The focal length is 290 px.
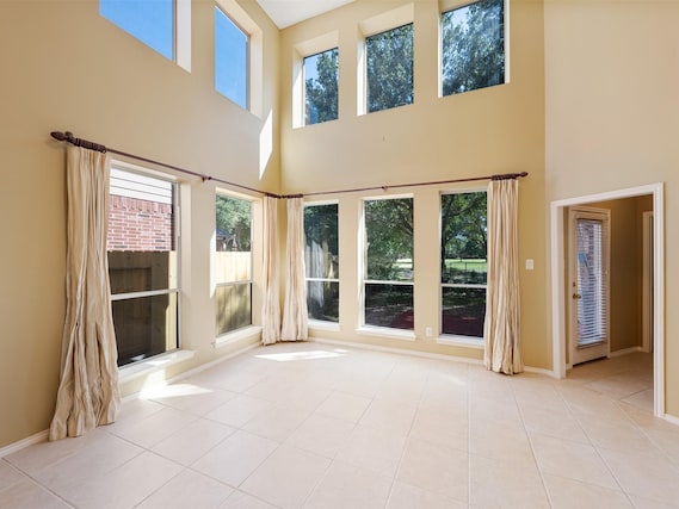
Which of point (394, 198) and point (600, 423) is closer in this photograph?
point (600, 423)

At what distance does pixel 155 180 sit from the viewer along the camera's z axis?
128 inches

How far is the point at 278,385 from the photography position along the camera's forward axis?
3.13 metres

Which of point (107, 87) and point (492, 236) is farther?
point (492, 236)

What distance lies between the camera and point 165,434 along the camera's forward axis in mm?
2314

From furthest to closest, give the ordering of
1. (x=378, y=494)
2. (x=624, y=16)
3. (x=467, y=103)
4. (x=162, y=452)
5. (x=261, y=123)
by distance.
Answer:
(x=261, y=123) → (x=467, y=103) → (x=624, y=16) → (x=162, y=452) → (x=378, y=494)

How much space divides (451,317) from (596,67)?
3.14m

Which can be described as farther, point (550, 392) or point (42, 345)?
point (550, 392)

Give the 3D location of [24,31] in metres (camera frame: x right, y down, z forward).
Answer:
(-2.28, -1.63, 2.21)

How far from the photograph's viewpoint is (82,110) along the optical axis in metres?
2.52

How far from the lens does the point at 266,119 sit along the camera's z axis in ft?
15.1

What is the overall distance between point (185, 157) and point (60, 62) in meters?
1.17

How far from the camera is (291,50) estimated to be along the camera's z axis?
15.9ft

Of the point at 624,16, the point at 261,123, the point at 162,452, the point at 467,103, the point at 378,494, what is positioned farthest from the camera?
the point at 261,123

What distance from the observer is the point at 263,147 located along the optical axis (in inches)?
179

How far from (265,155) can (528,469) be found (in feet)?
15.5

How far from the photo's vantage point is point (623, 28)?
8.19 feet

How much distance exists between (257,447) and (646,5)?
480 cm

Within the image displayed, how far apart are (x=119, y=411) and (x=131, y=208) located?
6.29 feet

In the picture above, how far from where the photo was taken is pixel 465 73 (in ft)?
12.5

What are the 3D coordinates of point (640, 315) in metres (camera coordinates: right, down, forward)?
(4.34, 0.87, 3.89)

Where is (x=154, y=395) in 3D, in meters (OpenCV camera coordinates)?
(-1.83, 1.40, 2.96)

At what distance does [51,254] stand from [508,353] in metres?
4.48
